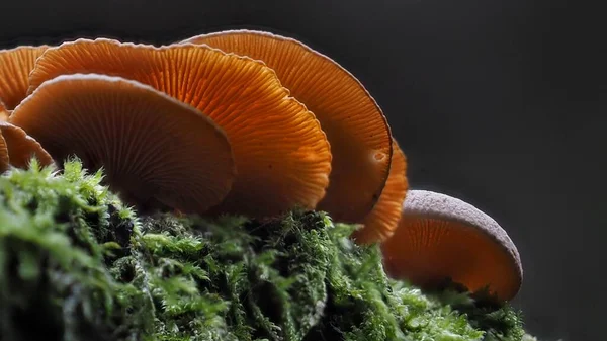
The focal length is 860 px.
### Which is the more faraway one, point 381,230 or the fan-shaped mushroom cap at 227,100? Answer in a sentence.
That's point 381,230.

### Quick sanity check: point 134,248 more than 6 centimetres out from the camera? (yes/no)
Yes.

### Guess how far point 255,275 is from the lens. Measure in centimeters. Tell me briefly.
Maybe 11.6 centimetres.

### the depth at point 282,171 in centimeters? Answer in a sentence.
It's 12.6 centimetres away.

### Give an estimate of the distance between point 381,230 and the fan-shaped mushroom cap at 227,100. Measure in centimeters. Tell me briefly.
About 4.2 centimetres apart.

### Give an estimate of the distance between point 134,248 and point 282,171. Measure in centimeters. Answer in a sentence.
The distance is about 2.9 centimetres.

